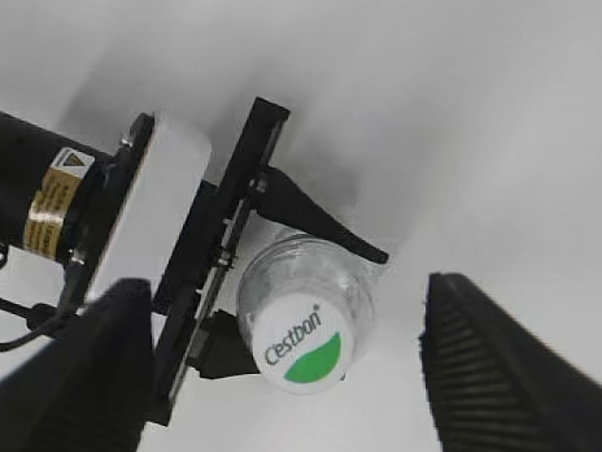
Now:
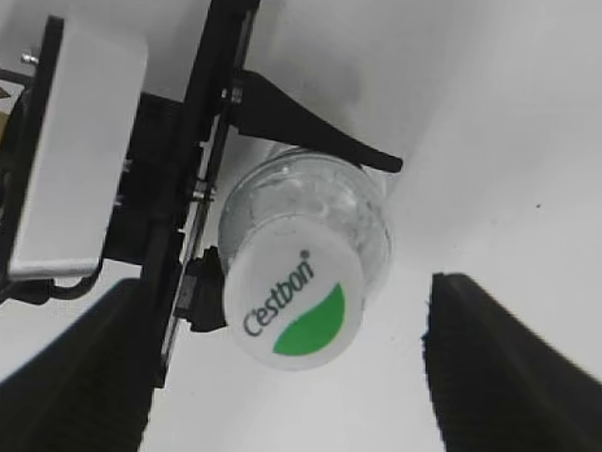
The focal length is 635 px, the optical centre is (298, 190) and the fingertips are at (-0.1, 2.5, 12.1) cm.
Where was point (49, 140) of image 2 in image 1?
[131, 210]
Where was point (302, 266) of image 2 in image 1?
[313, 315]
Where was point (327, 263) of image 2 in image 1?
[331, 316]
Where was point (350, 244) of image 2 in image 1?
[347, 308]
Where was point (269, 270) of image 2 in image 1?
[288, 316]
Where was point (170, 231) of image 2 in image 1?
[193, 290]
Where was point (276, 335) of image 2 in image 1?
[288, 365]
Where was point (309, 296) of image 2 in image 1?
[316, 339]
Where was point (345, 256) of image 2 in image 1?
[344, 314]
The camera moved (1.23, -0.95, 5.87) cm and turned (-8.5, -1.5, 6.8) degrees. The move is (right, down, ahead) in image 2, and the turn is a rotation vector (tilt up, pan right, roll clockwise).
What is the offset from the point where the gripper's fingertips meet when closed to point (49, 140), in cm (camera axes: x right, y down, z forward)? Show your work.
Same point in image 1: (131, 210)
Lens distortion: small
Corrected for the turn = (131, 210) rotated by (8.5, 1.5, -6.8) degrees = (146, 135)
Shift in x = 146 - 49 = 97 px
Pixels from centre = 146 - 298 = -152 px
Depth = (focal length * move right - pixels from centre * move ahead) / shift = (635 * 1.23 - (-152) * 5.87) / 97 = (781.05 - (-892.24)) / 97 = 1673.29 / 97 = 17.3 cm
Right of the camera = (x - centre x) * depth / focal length = (49 - 298) * 17.3 / 635 = -6.8 cm
Down from the camera = (y - centre y) * depth / focal length = (140 - 190) * 17.3 / 635 = -1.4 cm
Offset = (right, down, depth) - fingertips = (-6.8, -1.4, 17.3) - (-0.1, 2.5, 12.1) = (-6.7, -3.9, 5.2) cm
Would the fingertips close on that exact spot? no
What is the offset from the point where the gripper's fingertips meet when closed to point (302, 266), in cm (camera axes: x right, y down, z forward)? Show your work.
Same point in image 1: (313, 315)
Lens distortion: small
Corrected for the turn = (313, 315) rotated by (8.5, 1.5, -6.8) degrees = (338, 216)
Shift in y = 216 - 266 = -50 px
Pixels from centre = 216 - 190 = 26 px
Depth = (focal length * move down - pixels from centre * move ahead) / shift = (635 * (-0.95) - 26 * 5.87) / (-50) = (-603.25 - 152.62) / (-50) = -755.87 / (-50) = 15.1 cm
Right of the camera = (x - centre x) * depth / focal length = (302 - 298) * 15.1 / 635 = 0.1 cm
Down from the camera = (y - centre y) * depth / focal length = (266 - 190) * 15.1 / 635 = 1.8 cm
Offset = (right, down, depth) - fingertips = (0.1, 1.8, 15.1) - (-0.1, 2.5, 12.1) = (0.2, -0.7, 3.0) cm
Would the fingertips close on that exact spot? no
